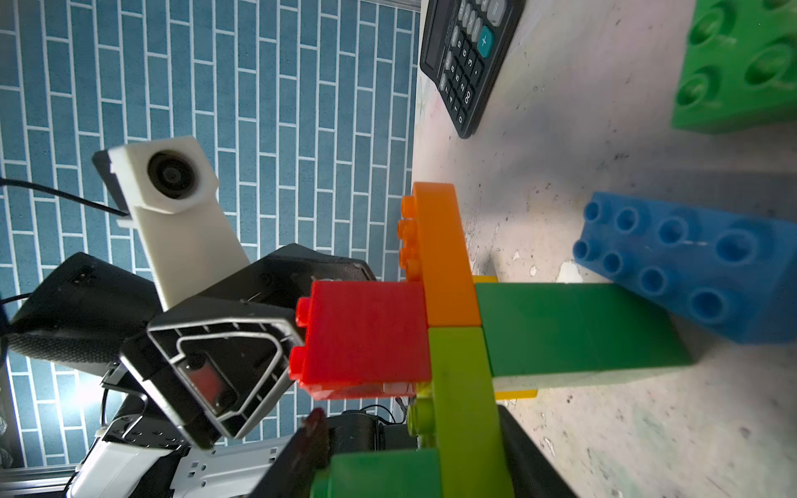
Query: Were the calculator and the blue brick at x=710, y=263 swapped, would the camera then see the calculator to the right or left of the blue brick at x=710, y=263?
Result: right
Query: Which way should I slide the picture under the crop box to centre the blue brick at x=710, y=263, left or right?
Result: left
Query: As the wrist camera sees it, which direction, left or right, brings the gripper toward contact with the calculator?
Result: right
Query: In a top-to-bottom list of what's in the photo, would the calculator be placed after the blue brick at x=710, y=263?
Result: no
